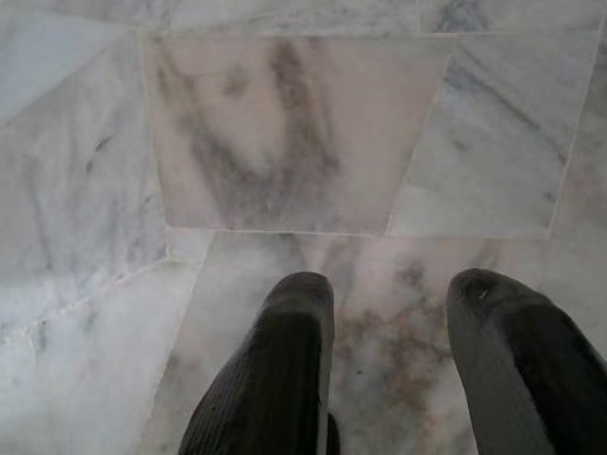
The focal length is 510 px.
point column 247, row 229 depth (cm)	73.8
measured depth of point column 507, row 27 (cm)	80.5
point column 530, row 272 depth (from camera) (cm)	69.6
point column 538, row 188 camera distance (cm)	72.4
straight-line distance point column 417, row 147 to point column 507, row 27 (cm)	25.3
